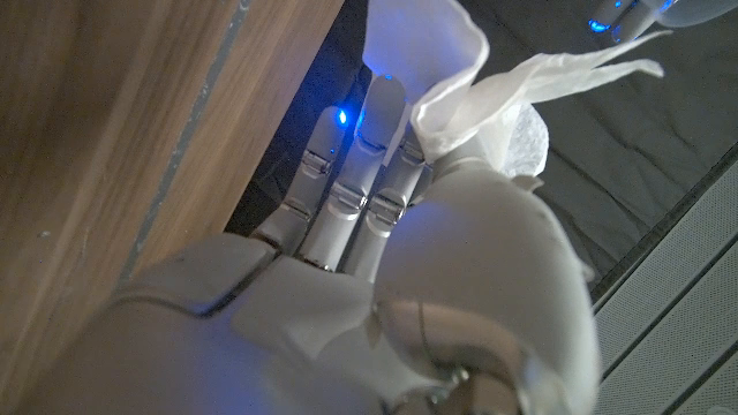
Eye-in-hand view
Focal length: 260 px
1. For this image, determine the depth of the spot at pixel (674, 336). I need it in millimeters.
988 mm
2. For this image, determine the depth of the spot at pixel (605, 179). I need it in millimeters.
568 mm
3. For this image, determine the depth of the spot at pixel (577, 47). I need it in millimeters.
490 mm
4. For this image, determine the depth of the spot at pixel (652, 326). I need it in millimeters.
1039 mm
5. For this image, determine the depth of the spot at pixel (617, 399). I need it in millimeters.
1044 mm
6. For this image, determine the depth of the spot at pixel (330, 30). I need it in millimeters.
469 mm
